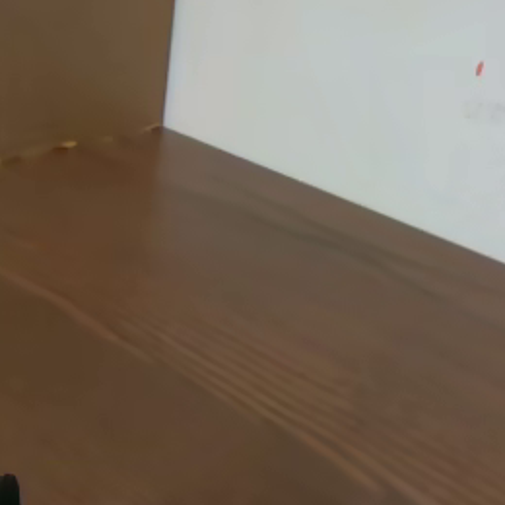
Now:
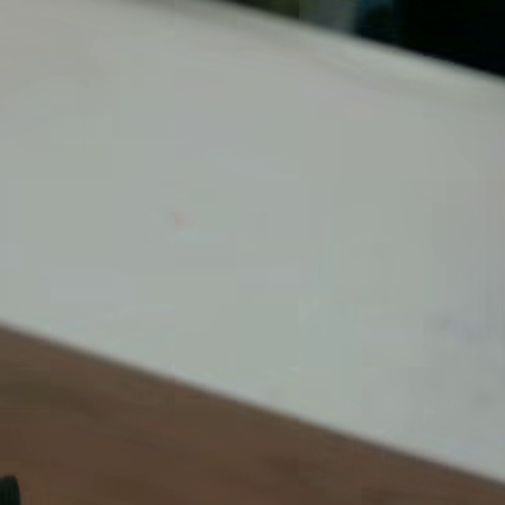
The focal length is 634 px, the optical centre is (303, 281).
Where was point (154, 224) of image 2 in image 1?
[453, 72]
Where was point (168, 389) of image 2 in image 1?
[451, 251]
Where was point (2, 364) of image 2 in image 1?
[295, 210]
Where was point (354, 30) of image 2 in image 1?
out of view
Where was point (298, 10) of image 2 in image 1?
out of view
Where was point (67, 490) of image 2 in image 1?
[359, 328]
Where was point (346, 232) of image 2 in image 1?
out of view
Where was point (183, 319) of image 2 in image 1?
[474, 179]
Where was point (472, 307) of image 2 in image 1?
out of view
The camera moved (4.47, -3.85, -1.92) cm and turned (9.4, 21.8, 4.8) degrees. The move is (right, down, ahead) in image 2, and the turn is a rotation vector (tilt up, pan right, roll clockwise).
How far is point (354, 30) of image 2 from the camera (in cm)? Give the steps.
Match in image 1: out of view, so can't triangulate
Depth by eye ≈ 62.0 cm
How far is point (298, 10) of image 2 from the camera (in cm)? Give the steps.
Match in image 1: out of view, so can't triangulate
Depth by eye ≈ 62.2 cm
